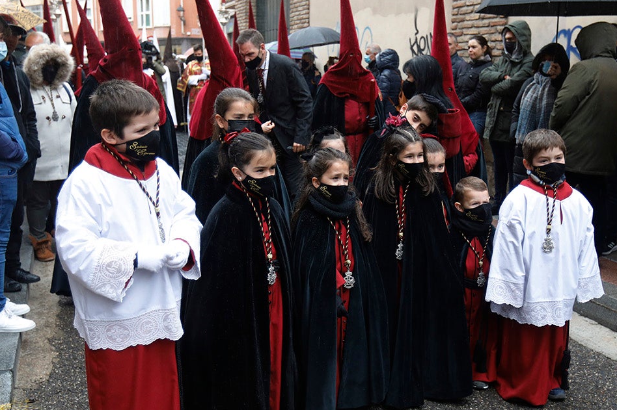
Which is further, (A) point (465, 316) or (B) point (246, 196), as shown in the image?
(A) point (465, 316)

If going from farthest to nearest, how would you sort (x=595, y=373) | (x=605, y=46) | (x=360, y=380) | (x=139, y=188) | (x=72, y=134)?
(x=605, y=46)
(x=72, y=134)
(x=595, y=373)
(x=360, y=380)
(x=139, y=188)

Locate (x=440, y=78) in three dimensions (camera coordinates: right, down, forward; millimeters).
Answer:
(1046, -996, 5526)

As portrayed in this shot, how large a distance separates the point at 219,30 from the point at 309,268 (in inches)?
89.0

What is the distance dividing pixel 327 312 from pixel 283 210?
0.58 m

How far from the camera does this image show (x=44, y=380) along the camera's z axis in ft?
14.0

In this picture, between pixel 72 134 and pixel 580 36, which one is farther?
pixel 580 36

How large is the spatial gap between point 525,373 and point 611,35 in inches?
147

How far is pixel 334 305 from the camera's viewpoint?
3.59m

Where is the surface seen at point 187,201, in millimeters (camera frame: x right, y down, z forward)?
(-534, -14, 3091)

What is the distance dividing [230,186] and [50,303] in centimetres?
296

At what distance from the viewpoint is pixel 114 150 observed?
9.59ft

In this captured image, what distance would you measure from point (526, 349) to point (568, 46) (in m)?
5.08

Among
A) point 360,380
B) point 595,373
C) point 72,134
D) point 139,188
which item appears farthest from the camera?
point 72,134

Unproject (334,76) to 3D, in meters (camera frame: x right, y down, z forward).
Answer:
(0.23, -1.10, 6.03)

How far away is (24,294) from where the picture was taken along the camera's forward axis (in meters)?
5.64

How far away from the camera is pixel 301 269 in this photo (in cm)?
362

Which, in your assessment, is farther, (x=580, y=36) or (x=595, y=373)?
(x=580, y=36)

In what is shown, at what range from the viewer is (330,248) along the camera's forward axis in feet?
11.9

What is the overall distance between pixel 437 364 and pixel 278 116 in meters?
2.98

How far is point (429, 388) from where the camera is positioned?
13.0ft

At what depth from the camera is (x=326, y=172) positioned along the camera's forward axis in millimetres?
3566

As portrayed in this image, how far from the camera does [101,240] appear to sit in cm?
274
